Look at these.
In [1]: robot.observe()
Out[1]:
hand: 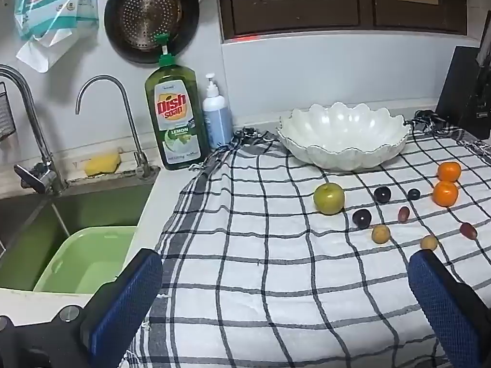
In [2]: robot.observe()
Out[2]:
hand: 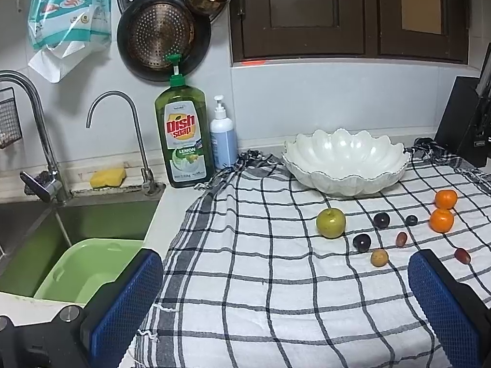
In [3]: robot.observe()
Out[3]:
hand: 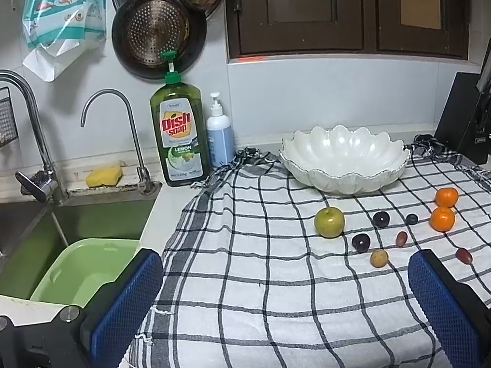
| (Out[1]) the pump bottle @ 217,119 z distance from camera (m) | 0.641 |
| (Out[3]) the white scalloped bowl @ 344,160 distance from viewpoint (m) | 0.709 |
